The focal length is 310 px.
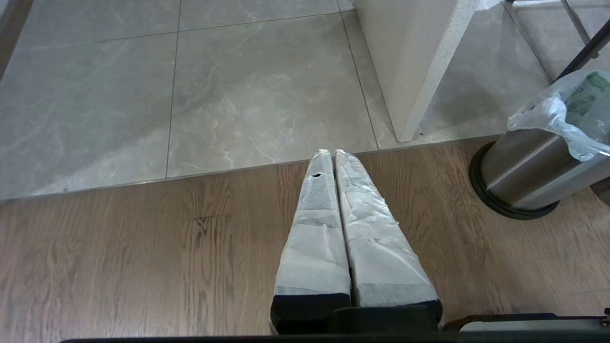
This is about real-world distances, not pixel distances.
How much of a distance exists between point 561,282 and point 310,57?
94.4 centimetres

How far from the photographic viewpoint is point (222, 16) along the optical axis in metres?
1.170

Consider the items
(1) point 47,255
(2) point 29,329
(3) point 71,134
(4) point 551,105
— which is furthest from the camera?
(3) point 71,134

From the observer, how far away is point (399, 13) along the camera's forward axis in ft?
2.454

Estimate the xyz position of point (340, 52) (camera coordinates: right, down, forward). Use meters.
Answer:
(0.126, -0.431, 1.065)

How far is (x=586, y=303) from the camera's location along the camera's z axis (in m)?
0.698

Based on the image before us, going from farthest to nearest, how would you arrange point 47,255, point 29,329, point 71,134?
point 71,134 > point 47,255 > point 29,329

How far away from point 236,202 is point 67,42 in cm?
93.8

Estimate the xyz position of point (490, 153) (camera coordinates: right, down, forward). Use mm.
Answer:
(469, -60, 772)

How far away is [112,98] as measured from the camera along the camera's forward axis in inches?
39.52

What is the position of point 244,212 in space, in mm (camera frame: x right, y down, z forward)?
(-158, 93, 818)

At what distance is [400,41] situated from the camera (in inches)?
30.32

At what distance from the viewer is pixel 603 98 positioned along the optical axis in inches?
23.07

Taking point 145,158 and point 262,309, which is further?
point 145,158

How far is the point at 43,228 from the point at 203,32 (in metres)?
0.806

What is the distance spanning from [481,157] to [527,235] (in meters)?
0.224

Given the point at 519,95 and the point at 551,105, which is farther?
the point at 519,95

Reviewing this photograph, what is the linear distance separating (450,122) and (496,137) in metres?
0.135

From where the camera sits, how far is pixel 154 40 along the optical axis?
1.121 meters

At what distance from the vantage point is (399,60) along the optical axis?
2.606ft

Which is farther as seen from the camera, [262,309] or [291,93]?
[291,93]

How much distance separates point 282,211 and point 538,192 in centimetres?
59.8

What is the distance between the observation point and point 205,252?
776 mm
